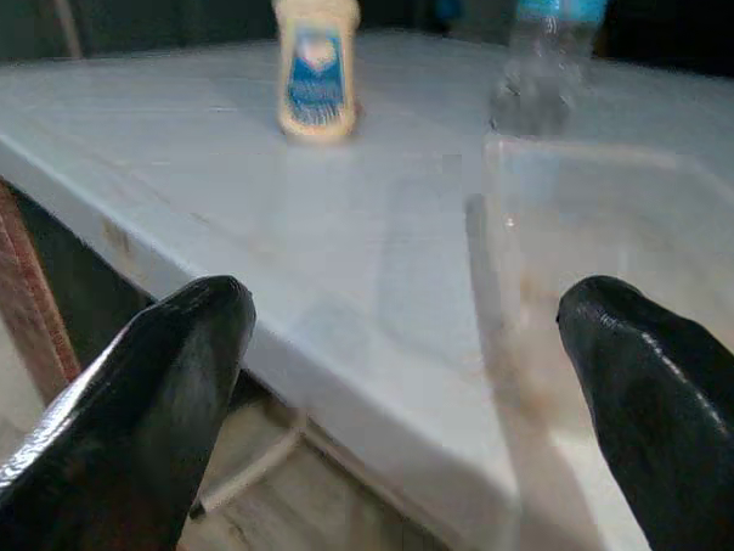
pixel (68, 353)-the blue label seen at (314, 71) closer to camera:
The blue label seen at (314, 71).
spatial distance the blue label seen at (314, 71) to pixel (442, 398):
25cm.
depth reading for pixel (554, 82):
37cm.
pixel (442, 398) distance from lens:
17cm.
